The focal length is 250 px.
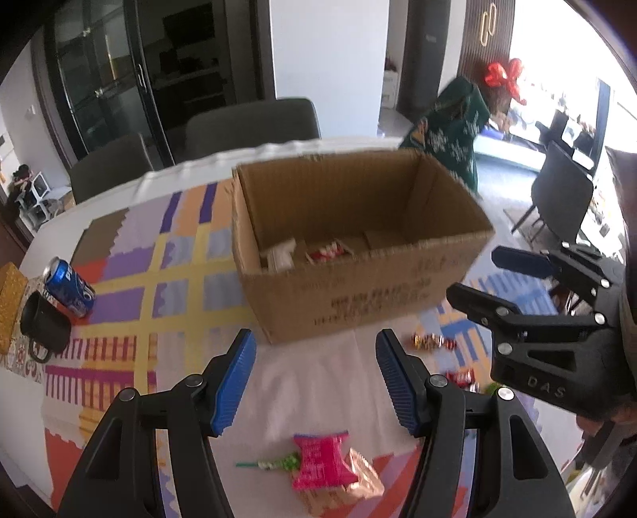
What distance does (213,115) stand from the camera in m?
0.52

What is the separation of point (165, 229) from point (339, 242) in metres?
0.33

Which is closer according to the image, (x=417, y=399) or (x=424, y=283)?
(x=417, y=399)

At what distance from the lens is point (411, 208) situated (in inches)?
12.71

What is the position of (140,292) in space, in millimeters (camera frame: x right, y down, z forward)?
(-279, 35, 316)

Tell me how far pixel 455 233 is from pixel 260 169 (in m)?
0.23

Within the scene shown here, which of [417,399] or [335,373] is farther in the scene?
[335,373]

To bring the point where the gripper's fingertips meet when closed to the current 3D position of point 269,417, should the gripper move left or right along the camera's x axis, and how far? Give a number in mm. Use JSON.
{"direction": "left", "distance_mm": 49}

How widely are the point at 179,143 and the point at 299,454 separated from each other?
3068 millimetres

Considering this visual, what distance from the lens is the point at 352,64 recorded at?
939 mm

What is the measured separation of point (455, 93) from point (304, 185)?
0.32 metres

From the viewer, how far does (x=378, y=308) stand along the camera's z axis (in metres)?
0.25

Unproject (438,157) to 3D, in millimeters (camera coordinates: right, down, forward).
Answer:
(201, -186, 333)

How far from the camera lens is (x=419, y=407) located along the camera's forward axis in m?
0.06

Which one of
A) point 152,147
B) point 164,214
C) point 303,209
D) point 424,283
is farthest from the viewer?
point 152,147

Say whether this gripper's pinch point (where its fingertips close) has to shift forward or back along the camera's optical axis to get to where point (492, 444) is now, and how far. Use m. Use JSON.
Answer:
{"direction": "back", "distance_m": 0.085}

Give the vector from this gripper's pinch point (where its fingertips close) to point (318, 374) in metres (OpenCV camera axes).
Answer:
(0.004, 0.081, 0.126)

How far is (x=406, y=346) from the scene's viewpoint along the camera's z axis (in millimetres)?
274

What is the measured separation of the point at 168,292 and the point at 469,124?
1.798 feet

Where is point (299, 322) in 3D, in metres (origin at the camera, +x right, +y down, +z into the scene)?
(-0.015, 0.048, 0.227)

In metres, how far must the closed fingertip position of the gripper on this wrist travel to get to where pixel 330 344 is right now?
0.16

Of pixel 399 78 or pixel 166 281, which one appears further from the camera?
pixel 399 78

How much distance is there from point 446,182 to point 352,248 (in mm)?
161

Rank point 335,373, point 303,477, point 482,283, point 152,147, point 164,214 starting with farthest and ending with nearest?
point 152,147 > point 164,214 > point 482,283 > point 335,373 > point 303,477

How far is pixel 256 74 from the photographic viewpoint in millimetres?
970

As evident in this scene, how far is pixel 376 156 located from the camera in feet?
0.84

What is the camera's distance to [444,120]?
0.955ft
